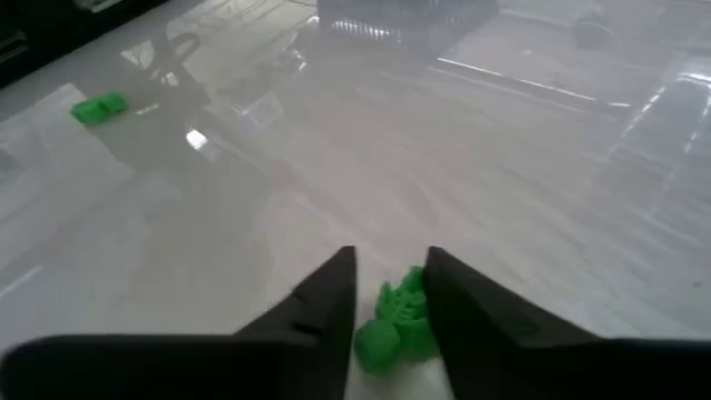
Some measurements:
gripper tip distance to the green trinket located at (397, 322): 1.7 centimetres
